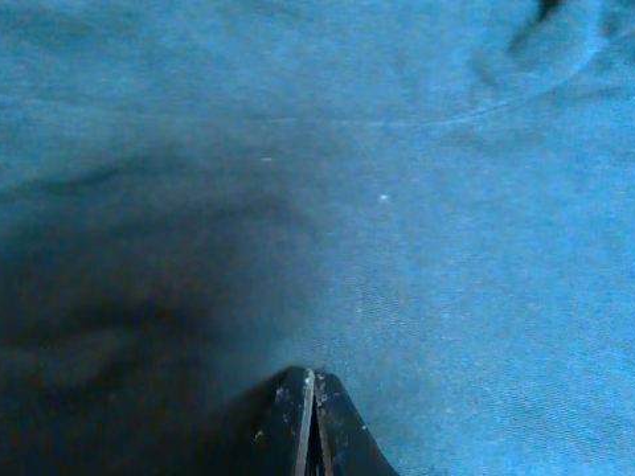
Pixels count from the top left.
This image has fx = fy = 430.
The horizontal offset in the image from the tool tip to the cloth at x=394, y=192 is 2.1 centimetres right.
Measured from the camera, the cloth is 10.7 centimetres away.
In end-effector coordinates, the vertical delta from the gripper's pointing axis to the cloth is 3.5 centimetres up.
